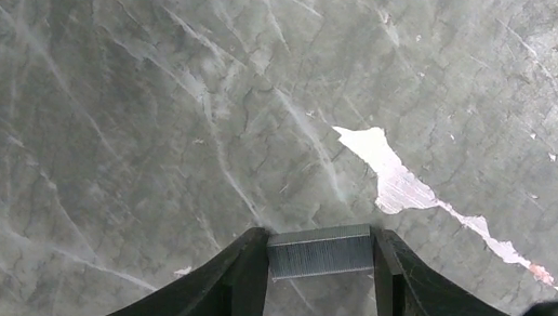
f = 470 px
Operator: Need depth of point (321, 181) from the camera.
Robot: 0.15 m
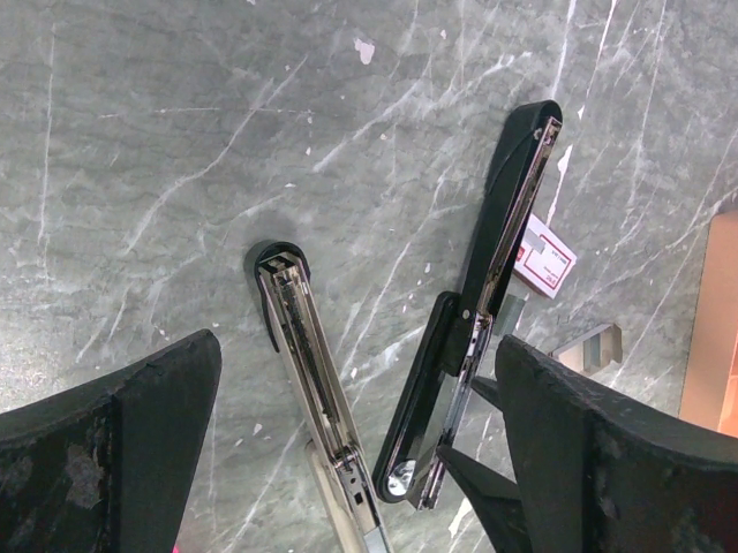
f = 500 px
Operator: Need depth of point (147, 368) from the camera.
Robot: 0.11 m
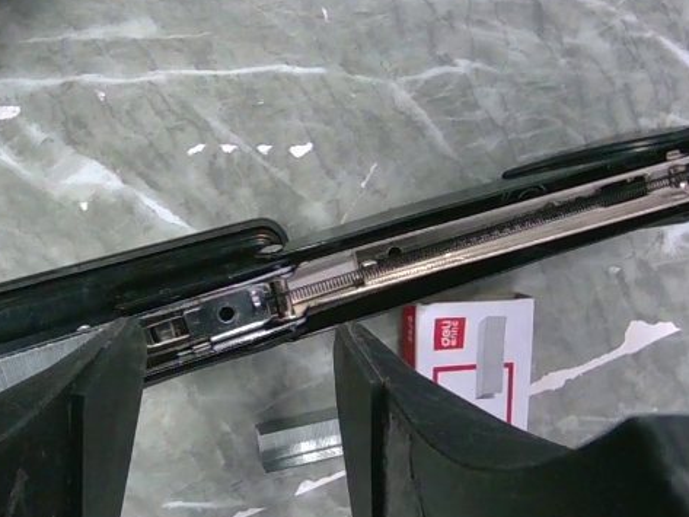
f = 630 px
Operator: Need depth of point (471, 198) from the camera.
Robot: 0.18 m
